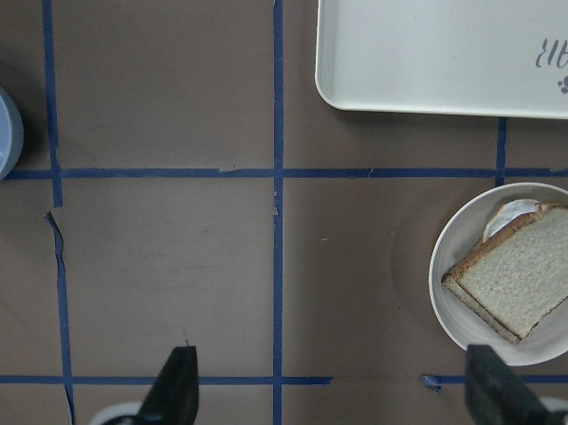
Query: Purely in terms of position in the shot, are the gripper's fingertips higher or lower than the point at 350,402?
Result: Higher
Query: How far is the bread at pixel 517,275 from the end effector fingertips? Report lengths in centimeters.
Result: Approximately 36.6 cm
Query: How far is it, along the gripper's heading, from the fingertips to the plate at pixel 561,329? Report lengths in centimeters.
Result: Approximately 31.9 cm
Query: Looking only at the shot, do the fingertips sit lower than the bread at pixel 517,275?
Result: Yes
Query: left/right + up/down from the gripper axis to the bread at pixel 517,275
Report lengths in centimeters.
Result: Right by 21.6 cm; down by 5.4 cm
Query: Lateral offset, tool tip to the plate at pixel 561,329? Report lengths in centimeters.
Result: Right by 28.4 cm
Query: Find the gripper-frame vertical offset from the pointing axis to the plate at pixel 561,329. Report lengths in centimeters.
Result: Down by 12.5 cm
